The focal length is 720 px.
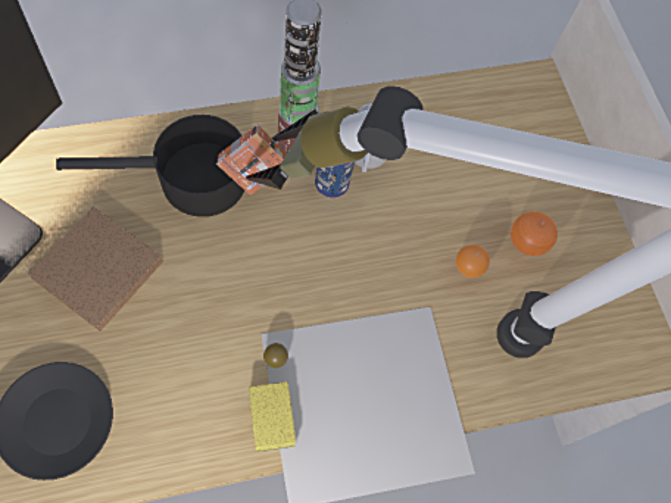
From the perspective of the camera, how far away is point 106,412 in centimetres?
117.3

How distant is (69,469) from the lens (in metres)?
1.131

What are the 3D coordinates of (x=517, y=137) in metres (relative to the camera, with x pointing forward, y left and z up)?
(0.838, -0.210, 0.132)

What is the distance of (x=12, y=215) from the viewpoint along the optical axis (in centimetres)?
130.6

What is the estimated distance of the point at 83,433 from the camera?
117.2 cm

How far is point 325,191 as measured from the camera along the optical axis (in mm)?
1375

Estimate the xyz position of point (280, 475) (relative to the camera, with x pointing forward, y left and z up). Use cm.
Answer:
(179.0, 13.8, -55.2)

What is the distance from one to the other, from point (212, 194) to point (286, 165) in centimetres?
30.7

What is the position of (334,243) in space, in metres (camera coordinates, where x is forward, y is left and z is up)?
(1.352, 0.002, 0.016)

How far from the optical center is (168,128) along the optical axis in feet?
4.314

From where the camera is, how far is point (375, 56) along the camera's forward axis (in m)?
2.336

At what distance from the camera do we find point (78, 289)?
48.97 inches

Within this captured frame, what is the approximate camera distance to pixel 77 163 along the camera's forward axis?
1.240 meters
